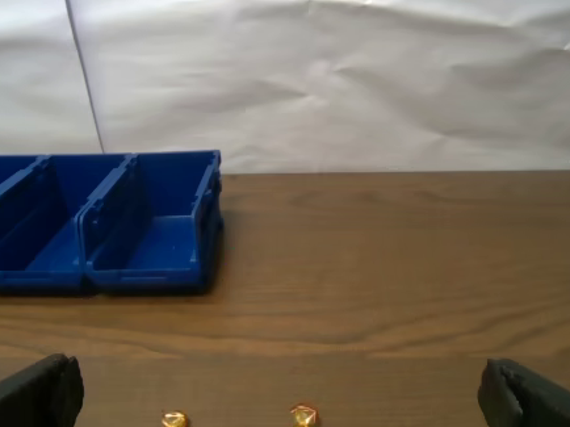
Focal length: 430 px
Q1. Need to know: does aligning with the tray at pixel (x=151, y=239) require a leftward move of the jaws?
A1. yes

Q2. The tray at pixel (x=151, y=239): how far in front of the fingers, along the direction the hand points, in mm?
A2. 331

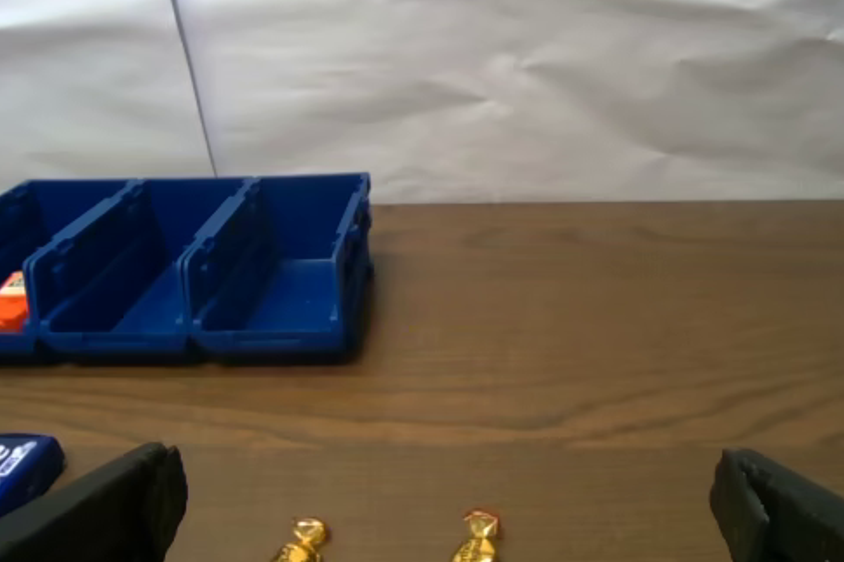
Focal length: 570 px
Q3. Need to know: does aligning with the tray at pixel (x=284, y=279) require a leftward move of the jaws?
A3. yes

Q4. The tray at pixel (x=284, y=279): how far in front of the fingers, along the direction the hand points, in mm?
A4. 352

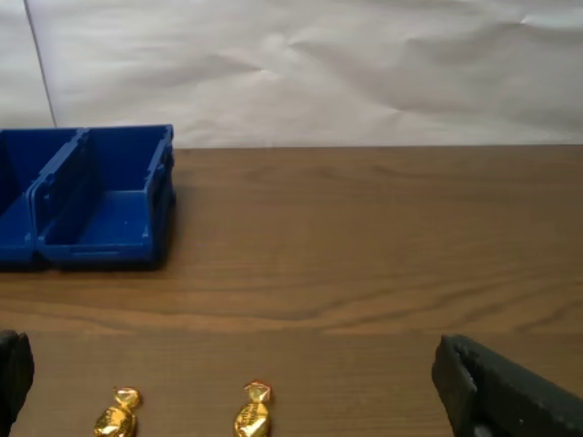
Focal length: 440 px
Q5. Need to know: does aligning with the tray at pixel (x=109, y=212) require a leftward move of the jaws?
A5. yes

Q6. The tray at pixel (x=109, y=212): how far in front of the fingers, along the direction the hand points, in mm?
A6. 336

